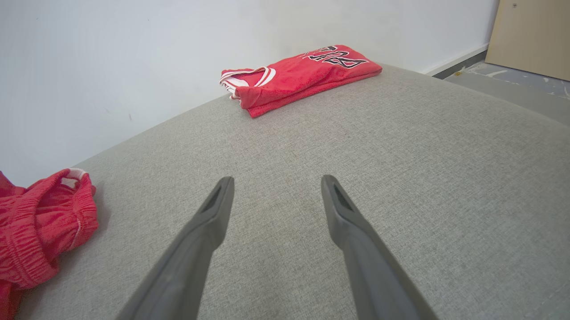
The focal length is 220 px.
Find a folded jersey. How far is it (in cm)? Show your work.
Pixel: (298, 73)
Edges: (231, 95), (375, 62)
Apparent span = √((375 − 231)² + (95 − 62)²) = 148 px
True span ≈ 20.9 cm
Depth = focal length × true span / apparent span = 220 × 20.9 / 148 = 31.1 cm
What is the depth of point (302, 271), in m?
0.143
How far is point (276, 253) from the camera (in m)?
0.156
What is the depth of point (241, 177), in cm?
21.7
